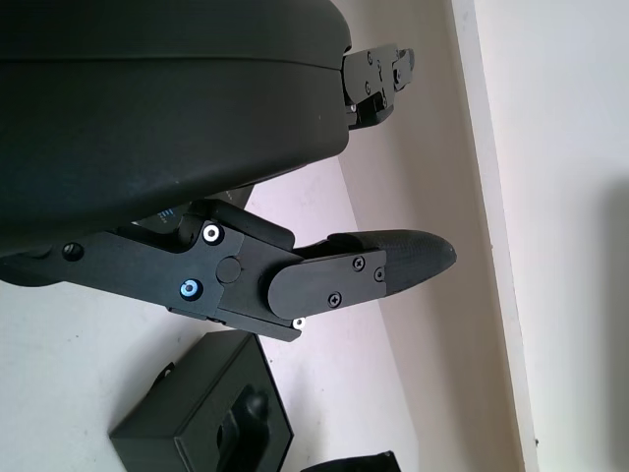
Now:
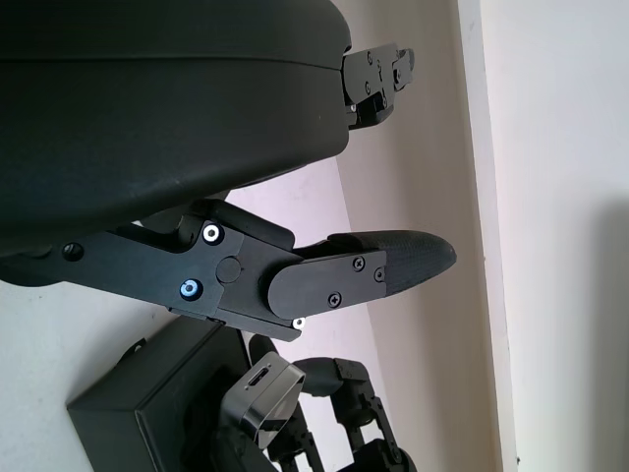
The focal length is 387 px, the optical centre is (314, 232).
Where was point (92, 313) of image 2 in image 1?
[124, 344]
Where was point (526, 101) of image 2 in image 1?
[524, 89]
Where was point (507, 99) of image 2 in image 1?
[506, 88]
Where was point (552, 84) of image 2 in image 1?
[550, 69]
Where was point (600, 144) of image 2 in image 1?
[602, 125]
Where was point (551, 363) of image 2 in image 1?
[564, 343]
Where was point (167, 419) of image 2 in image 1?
[204, 441]
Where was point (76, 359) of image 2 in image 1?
[113, 390]
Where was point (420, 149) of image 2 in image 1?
[421, 144]
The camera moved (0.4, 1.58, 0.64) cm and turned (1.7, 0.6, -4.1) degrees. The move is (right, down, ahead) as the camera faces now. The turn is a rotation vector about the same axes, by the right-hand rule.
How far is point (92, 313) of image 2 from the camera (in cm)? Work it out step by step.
Same point in image 1: (124, 344)
Lens distortion: small
Without the rotation = (124, 344) rotated by (-1.7, -0.6, 4.1) degrees = (109, 343)
Disparity in y = 343 - 313 = 30 px
Pixels from centre = 343 - 232 = 111 px
Depth = (focal length * move down - pixels from centre * move ahead) / disparity = (387 * 1.58 - 111 * 0.64) / 30 = (611.46 - 71.04) / 30 = 540.42 / 30 = 18.0 cm
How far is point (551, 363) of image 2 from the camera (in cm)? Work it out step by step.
Same point in image 1: (564, 343)
Lens distortion: small
Without the rotation = (564, 343) rotated by (-1.7, -0.6, 4.1) degrees = (552, 372)
Disparity in y = 372 - 363 = 9 px, too small to triangulate
Depth ≈ 53.8 cm
